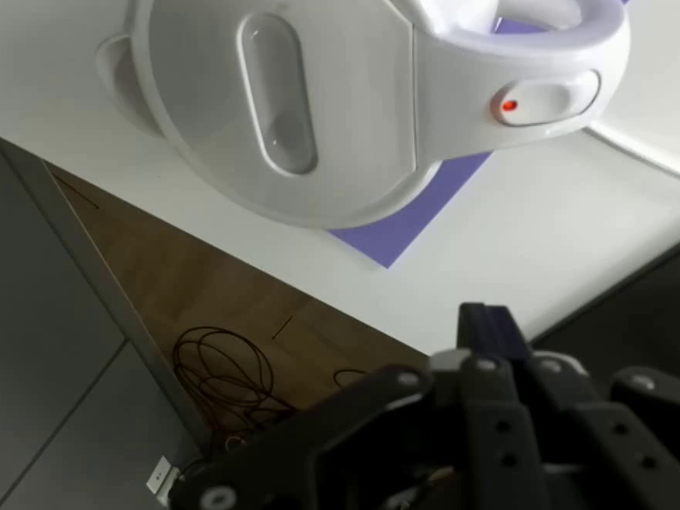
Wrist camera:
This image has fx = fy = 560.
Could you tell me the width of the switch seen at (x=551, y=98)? 0.6 inches
